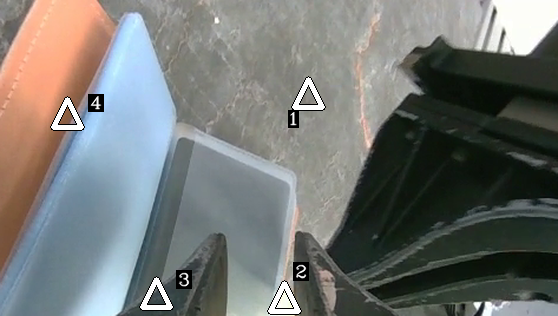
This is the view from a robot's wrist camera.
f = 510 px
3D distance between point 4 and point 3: 67 mm
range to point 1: 290 mm
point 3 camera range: 96 mm
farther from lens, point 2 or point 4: point 2
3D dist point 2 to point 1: 115 mm
